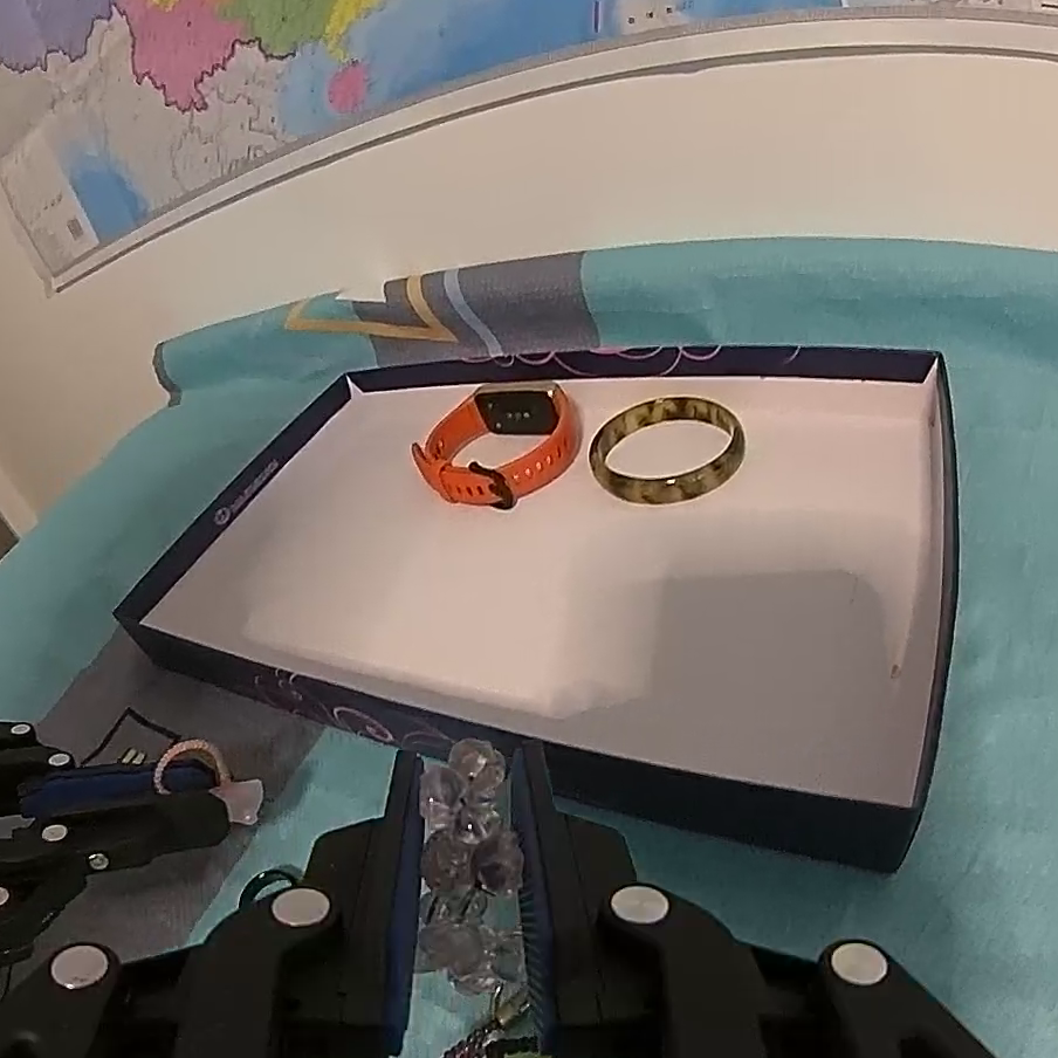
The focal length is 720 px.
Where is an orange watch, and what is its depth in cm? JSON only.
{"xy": [520, 405], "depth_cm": 30.6}
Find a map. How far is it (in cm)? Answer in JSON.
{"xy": [97, 50], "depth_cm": 38.3}
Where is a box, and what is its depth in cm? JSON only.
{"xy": [735, 659], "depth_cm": 19.5}
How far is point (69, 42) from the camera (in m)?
0.385
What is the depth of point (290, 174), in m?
0.412
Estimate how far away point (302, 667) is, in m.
0.262
